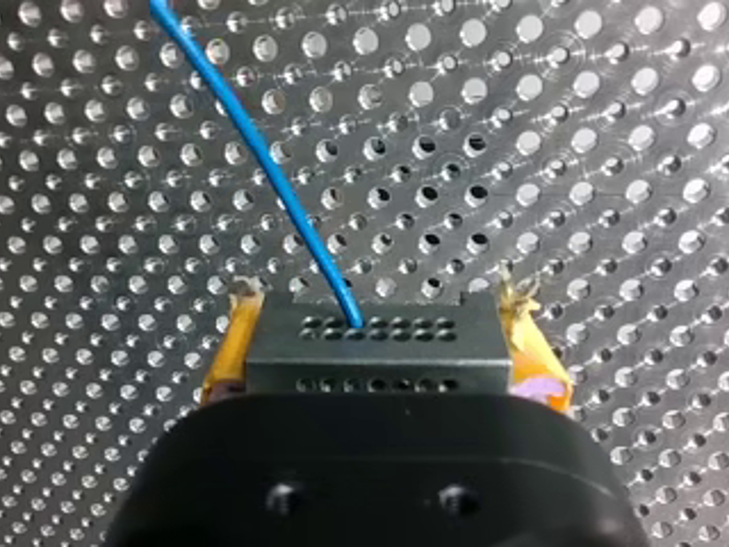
Question: Report the depth value at the connector at (x=374, y=343).
Answer: 11.1cm

Question: Which of these two is further from the camera: the spot at (x=30, y=317), the spot at (x=509, y=153)?
Answer: the spot at (x=30, y=317)

Question: Does the camera see the spot at (x=181, y=327) at a greater distance than the spot at (x=629, y=194)? Yes or no?
Answer: yes

Question: Which is the more distant of the spot at (x=627, y=60) and the spot at (x=634, y=427)?
Answer: the spot at (x=634, y=427)

